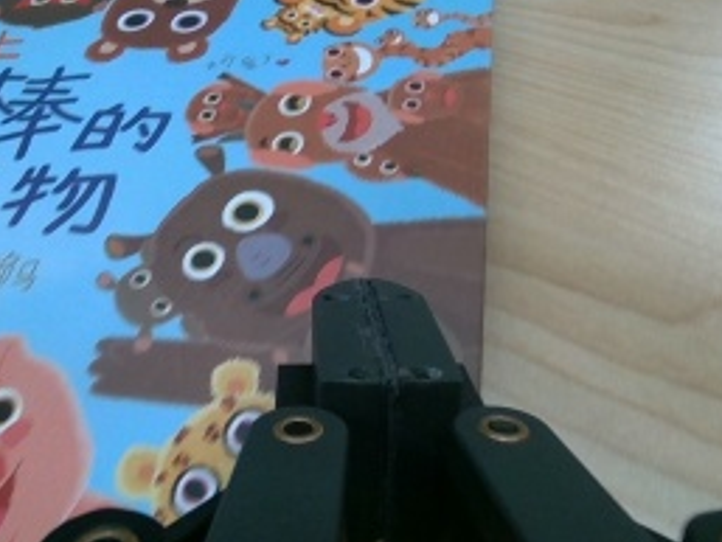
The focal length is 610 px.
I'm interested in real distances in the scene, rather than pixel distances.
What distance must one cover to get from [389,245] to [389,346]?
50 millimetres

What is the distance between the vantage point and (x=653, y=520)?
116 millimetres

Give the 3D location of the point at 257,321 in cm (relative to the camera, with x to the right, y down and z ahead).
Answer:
(-2.1, 1.0, 12.2)

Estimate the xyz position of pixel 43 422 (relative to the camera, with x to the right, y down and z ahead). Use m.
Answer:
(-0.061, 0.029, 0.112)

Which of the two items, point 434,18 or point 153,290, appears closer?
point 153,290

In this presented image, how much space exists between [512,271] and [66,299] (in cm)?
10.4

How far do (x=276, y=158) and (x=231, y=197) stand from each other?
1.6cm

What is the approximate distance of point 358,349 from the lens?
0.273 ft

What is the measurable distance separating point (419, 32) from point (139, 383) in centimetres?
12.3

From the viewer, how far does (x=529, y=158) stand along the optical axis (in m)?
0.173

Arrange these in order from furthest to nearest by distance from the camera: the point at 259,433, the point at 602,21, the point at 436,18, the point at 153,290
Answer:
1. the point at 602,21
2. the point at 436,18
3. the point at 153,290
4. the point at 259,433

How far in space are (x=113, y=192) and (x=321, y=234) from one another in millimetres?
55

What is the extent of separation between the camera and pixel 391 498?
3.09 inches

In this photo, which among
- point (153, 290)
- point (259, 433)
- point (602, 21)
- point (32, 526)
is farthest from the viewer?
point (602, 21)

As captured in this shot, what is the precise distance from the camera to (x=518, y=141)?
0.177 m

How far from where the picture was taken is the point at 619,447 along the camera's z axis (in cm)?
12.5

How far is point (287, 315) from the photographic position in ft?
0.402

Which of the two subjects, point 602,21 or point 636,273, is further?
point 602,21

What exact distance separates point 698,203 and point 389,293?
103 mm

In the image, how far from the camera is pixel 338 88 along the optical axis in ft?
0.537

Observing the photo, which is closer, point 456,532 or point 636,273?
point 456,532

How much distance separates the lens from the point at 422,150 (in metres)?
0.148

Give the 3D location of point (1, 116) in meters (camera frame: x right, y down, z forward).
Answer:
(-0.103, -0.044, 0.167)
